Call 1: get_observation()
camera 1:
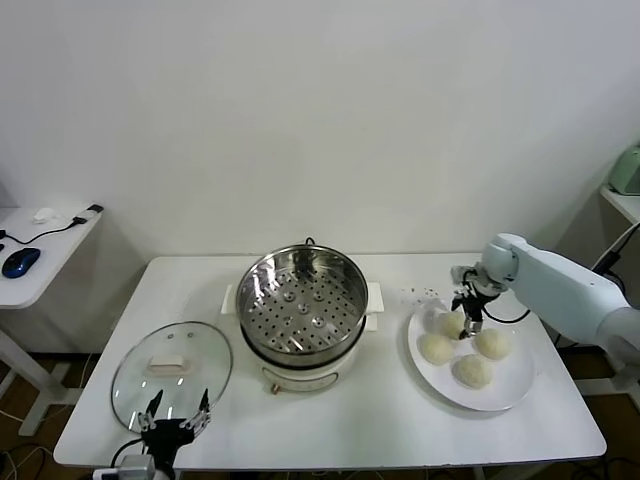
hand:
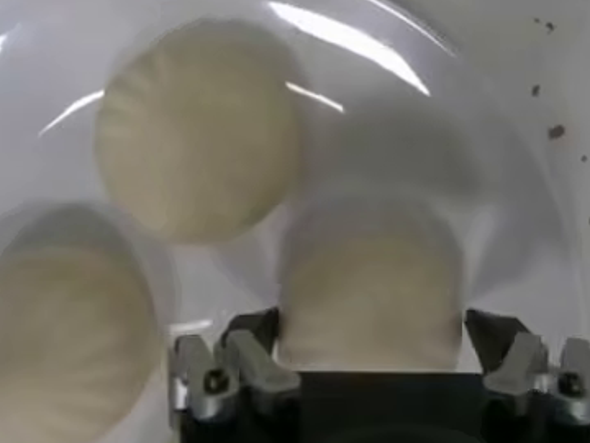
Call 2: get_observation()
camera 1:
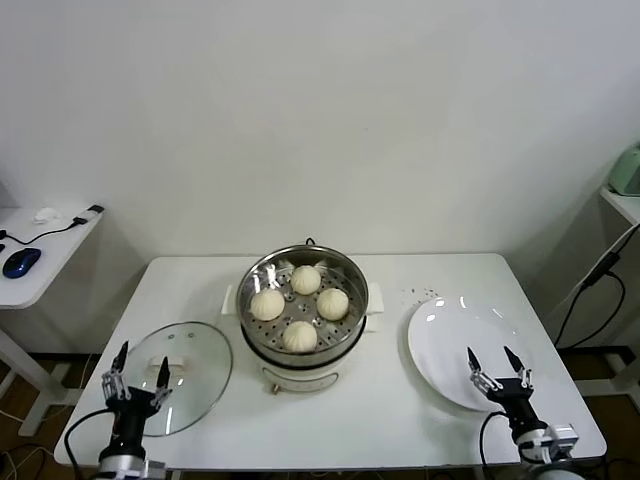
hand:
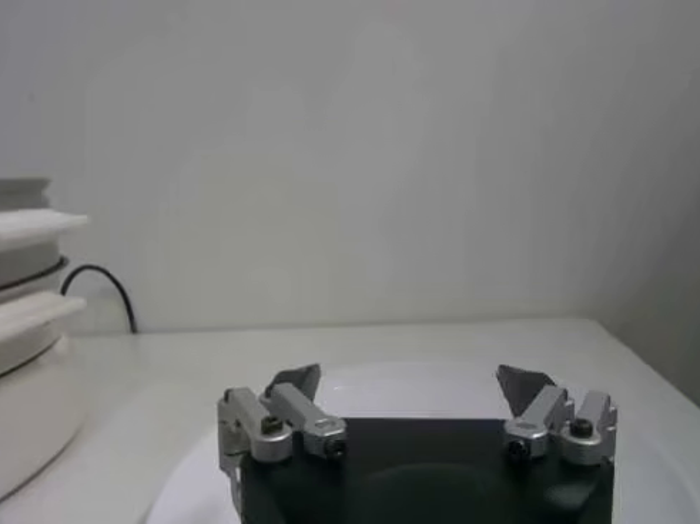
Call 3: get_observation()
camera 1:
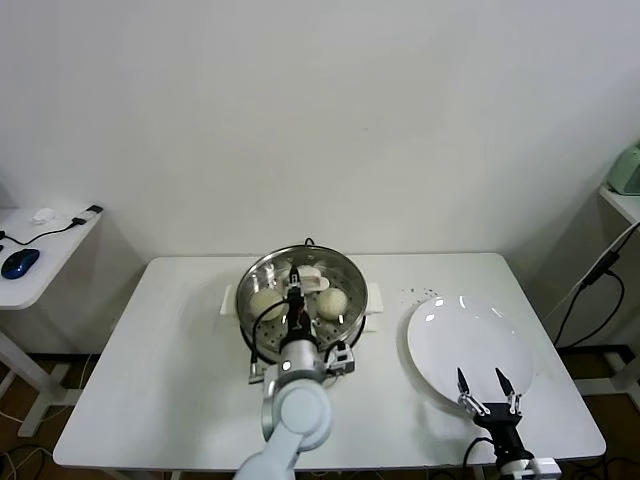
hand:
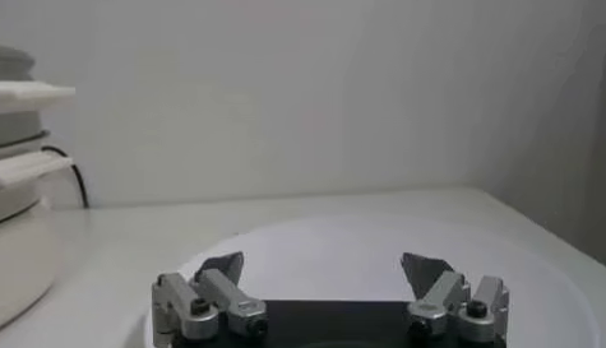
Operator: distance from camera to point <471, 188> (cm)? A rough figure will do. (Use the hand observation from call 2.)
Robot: approx. 60 cm
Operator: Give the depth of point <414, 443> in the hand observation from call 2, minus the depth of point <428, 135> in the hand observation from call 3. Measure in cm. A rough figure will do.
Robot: -52 cm
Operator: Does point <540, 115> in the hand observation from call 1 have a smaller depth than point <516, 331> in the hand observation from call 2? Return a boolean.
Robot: true
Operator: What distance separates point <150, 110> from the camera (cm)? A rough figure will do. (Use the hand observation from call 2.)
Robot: approx. 62 cm
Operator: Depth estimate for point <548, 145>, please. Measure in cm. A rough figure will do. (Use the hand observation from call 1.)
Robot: approx. 24 cm
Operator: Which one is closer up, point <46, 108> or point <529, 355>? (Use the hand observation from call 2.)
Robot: point <529, 355>
